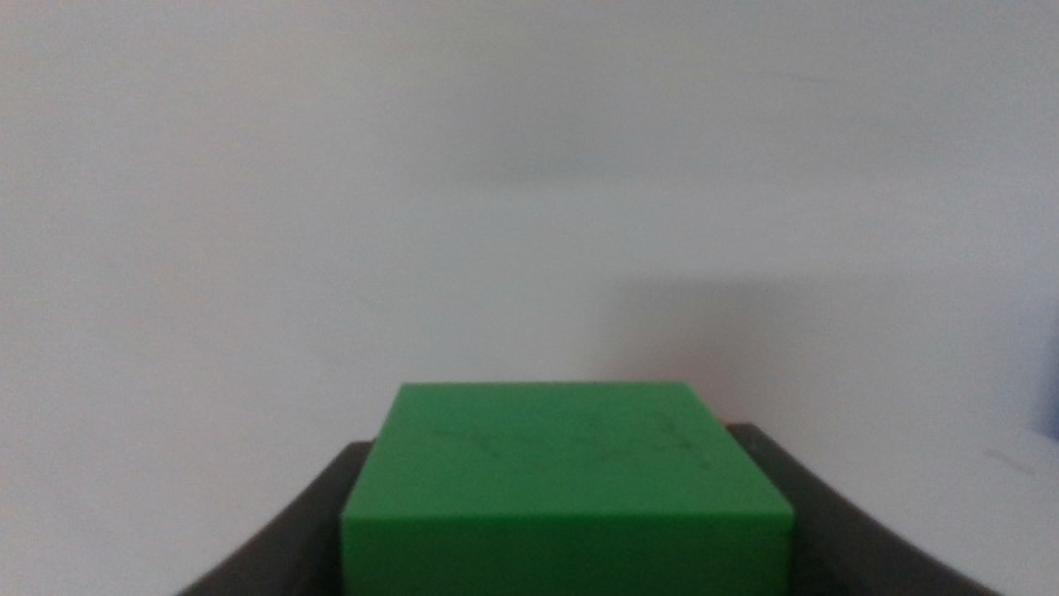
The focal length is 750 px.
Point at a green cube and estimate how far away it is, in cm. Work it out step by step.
Pixel: (546, 489)
Opposite edges: (354, 489), (775, 489)
Apparent span = 775 - 354 = 421 px
True span ≈ 5.4 cm
Depth = focal length · true span / apparent span = 750 · 5.4 / 421 = 9.6 cm
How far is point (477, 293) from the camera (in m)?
0.230
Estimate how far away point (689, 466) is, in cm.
11.0
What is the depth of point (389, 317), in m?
0.228
